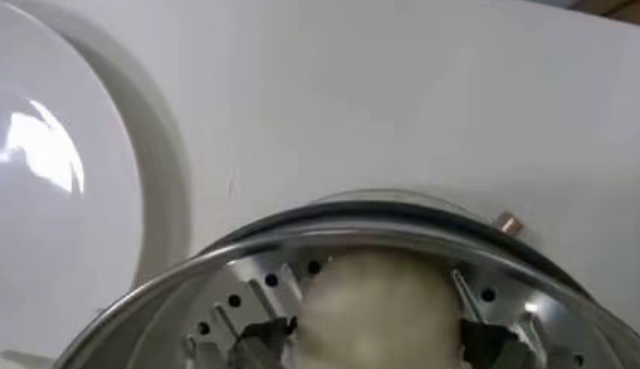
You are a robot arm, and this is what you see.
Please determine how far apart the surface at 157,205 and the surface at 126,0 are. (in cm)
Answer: Approximately 16.2 cm.
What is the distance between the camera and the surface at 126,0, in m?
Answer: 0.407 m from the camera.
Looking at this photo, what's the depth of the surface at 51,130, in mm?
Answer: I'd estimate 418 mm.
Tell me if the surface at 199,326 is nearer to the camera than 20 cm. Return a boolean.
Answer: False
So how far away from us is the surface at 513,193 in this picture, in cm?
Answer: Estimated at 36.9 cm.
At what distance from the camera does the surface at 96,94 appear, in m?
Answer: It's roughly 0.392 m from the lens.
